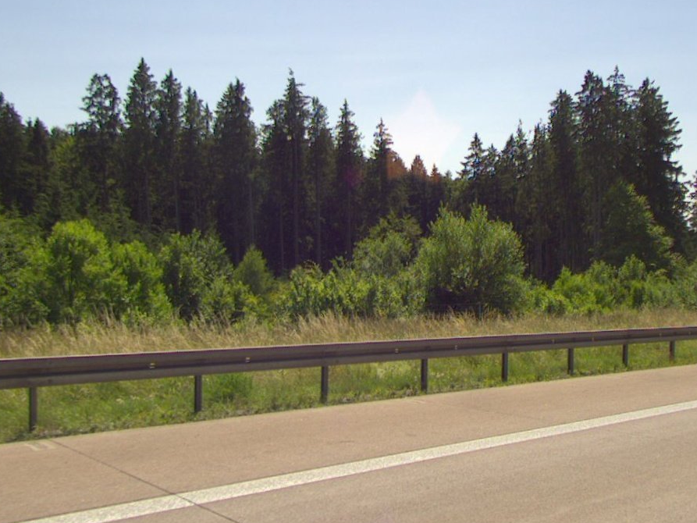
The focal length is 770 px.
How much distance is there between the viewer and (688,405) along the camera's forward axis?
1021 centimetres

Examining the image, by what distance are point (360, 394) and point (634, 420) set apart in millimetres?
3581

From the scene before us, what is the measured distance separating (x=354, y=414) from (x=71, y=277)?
23107mm

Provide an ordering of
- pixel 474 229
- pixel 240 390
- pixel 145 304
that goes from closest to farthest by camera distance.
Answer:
pixel 240 390 → pixel 145 304 → pixel 474 229

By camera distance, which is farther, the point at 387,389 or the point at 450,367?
the point at 450,367

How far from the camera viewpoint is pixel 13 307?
28222 millimetres

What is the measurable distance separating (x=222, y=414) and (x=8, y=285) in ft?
84.6

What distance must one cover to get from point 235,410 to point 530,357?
28.1 ft

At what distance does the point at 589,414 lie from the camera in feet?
30.8

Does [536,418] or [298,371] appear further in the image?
[298,371]

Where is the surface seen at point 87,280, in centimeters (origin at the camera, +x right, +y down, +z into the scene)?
(-996, 70, 2946)

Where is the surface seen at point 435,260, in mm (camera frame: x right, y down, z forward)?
(4347, -47, 38711)

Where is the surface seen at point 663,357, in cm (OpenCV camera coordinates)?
(728, 213, 1791)

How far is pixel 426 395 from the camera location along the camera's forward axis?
35.8ft

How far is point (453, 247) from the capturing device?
3936 centimetres

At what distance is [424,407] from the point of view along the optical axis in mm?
9750

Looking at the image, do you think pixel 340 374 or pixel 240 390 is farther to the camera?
pixel 340 374

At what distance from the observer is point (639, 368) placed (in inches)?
595

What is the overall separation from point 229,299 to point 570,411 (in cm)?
3269

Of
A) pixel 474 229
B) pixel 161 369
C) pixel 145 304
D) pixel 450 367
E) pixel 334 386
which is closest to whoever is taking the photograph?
pixel 161 369

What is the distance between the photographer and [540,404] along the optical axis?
1015 centimetres

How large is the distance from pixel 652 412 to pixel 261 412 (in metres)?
4.86

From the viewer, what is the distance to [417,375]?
40.8ft
